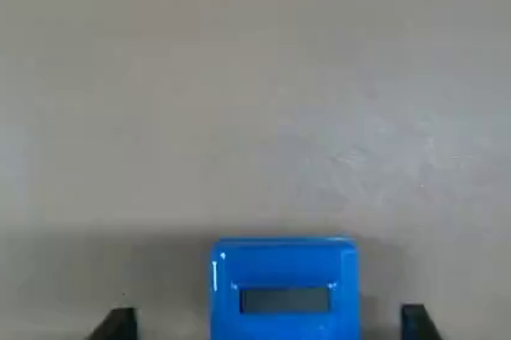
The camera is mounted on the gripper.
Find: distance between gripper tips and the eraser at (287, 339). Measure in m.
0.010 m
